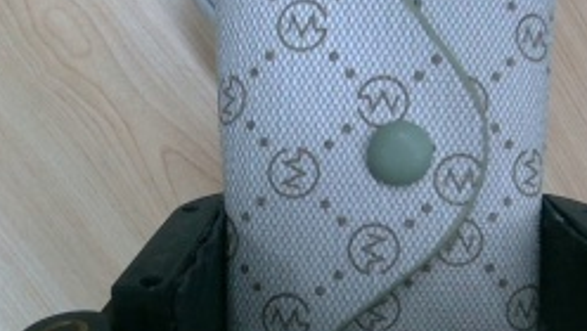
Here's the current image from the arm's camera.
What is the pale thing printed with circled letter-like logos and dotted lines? It looks like a pouch or small case with a curved flap.
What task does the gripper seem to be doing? Gripping a patterned item
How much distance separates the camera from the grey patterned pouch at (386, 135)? 3.0 inches.
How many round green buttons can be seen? There is one round green button.
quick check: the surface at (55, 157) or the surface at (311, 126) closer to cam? The surface at (311, 126).
